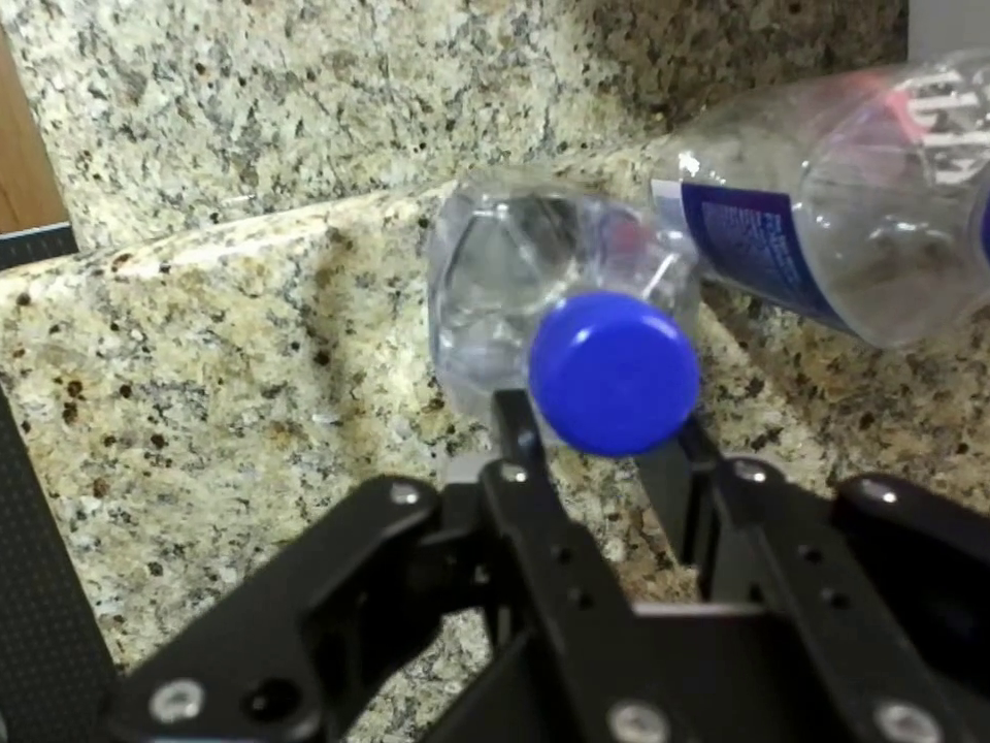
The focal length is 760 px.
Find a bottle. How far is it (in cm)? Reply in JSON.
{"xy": [885, 197], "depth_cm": 16.8}
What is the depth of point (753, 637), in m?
0.093
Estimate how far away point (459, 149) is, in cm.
40.0
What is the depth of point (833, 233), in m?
0.178
